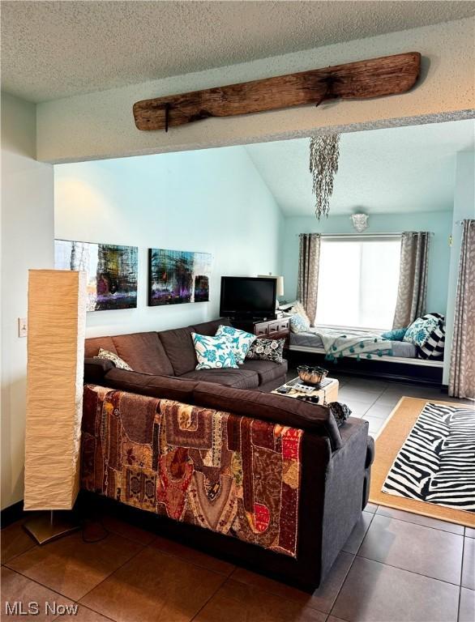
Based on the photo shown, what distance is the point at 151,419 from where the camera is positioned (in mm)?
2369

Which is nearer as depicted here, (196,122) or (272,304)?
(196,122)

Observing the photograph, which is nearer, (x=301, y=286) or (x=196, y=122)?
(x=196, y=122)

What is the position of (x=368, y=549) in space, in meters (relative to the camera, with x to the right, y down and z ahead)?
(0.70, 1.28, 2.45)

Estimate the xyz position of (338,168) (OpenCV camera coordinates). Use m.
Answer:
(1.35, -1.91, 6.11)

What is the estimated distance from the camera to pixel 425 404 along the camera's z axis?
510cm

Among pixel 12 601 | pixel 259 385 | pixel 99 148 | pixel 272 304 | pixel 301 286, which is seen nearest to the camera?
pixel 12 601

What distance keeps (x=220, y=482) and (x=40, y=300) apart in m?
1.29

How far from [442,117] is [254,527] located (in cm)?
191

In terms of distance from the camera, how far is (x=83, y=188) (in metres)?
3.65

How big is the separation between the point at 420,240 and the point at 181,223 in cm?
366

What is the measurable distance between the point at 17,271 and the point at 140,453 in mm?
1228

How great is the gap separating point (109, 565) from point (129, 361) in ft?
5.91

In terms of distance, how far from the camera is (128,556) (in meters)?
2.32

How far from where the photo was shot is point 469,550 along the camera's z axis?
2.47 metres

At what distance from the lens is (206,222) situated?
17.9 feet

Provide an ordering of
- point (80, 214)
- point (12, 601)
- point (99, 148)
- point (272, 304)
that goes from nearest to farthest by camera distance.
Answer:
1. point (12, 601)
2. point (99, 148)
3. point (80, 214)
4. point (272, 304)

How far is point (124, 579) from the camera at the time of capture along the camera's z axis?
2.15 m

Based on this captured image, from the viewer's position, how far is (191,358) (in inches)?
181

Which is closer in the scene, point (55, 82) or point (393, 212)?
point (55, 82)

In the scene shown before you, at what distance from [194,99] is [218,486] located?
1.83 meters

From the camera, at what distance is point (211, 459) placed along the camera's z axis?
7.27ft

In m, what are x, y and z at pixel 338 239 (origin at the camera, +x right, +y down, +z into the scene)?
(1.64, -1.16, 7.39)
